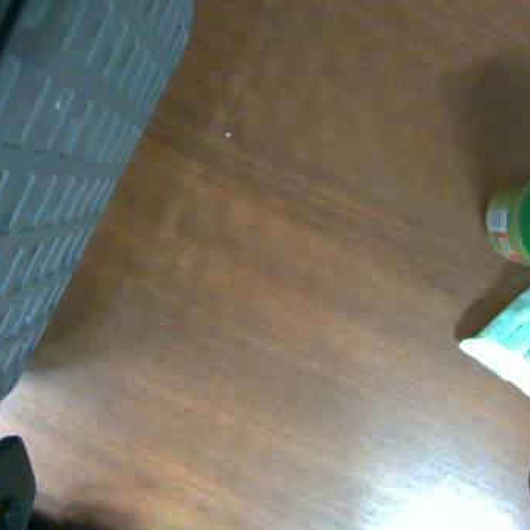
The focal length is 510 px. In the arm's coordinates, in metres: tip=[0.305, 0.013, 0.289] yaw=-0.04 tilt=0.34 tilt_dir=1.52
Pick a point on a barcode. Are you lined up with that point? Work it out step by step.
Barcode: pixel (497, 213)
Spot straight below the gripper: (284, 283)
Error right in the image: about 0.152 m
Error up in the image: about 0.054 m
Image right, in the arm's axes = (cos(yaw), sin(yaw)) = (cos(-0.04), sin(-0.04)) = (0.999, -0.040)
Image up, in the arm's axes = (-sin(yaw), cos(yaw)) = (0.040, 0.999)
Move = error right * image right + error up * image up = 0.152 * (0.999, -0.040) + 0.054 * (0.040, 0.999) = (0.154, 0.048) m
Target = tip + move = (0.305, 0.013) + (0.154, 0.048) = (0.459, 0.061) m
Distance to move = sqrt(0.154^2 + 0.048^2) = 0.161 m
Lined up (within 0.02 m)? 0.161 >= 0.02, so no
